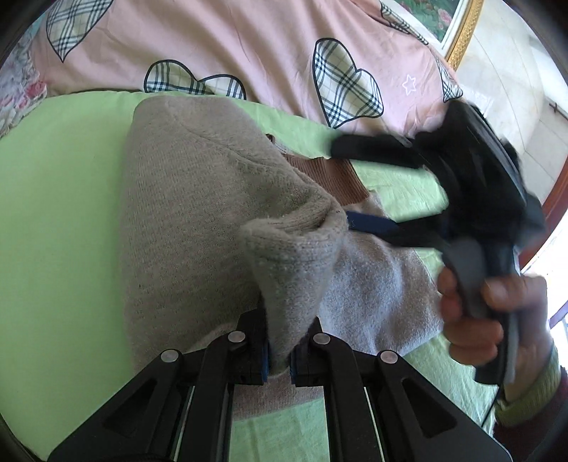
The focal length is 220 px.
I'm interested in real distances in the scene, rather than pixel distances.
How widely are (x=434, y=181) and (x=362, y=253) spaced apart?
557mm

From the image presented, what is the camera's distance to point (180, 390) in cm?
5.7

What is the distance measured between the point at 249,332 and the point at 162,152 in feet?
0.444

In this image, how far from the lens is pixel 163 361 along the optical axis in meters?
0.061

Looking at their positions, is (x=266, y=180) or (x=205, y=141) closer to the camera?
(x=266, y=180)

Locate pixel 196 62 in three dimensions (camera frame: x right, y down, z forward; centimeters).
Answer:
(-14.3, -30.5, 26.7)

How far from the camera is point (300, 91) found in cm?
35.7

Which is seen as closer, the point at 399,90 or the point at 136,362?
the point at 136,362

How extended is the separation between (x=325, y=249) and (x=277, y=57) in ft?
1.284

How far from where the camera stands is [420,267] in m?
0.237

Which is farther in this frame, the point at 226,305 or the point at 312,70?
the point at 312,70

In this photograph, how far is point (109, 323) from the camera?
0.102m

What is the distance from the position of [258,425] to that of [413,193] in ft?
1.718

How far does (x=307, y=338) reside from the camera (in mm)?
84

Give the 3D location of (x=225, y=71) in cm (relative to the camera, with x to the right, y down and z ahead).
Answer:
(-9.7, -29.6, 29.9)

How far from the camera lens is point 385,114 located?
1.328 ft

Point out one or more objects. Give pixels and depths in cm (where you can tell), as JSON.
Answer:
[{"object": "green sheet", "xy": [60, 213]}, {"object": "small beige knitted sweater", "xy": [199, 213], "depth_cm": 12.2}, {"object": "brown ribbed band", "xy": [334, 178]}]

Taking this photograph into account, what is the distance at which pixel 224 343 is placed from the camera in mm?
74
